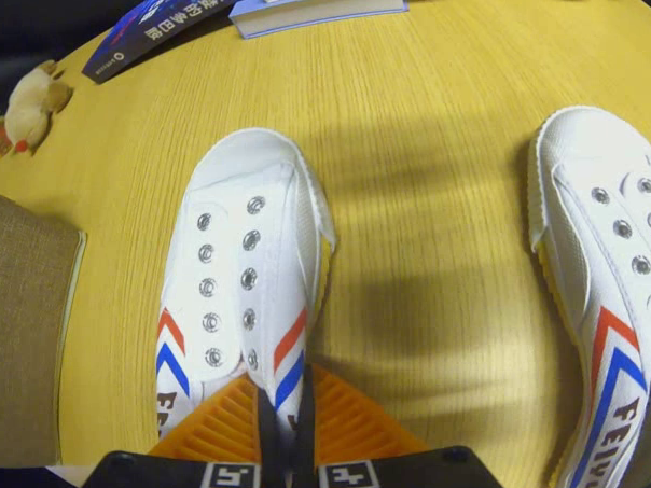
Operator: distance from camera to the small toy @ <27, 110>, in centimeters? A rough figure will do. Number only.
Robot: 34
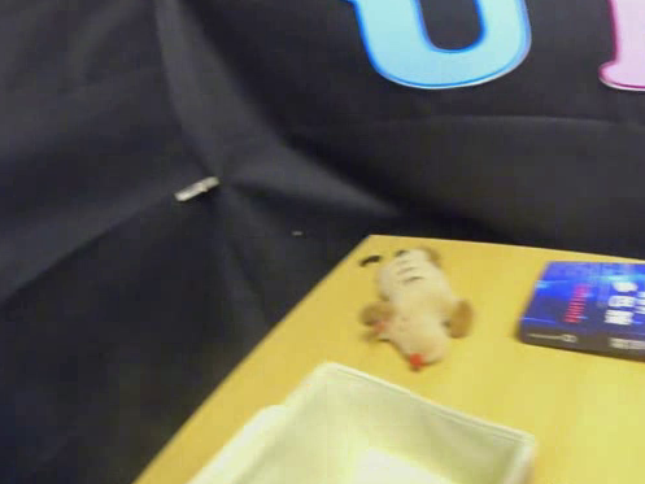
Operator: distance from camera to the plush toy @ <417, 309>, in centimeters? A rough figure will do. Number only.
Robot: 55
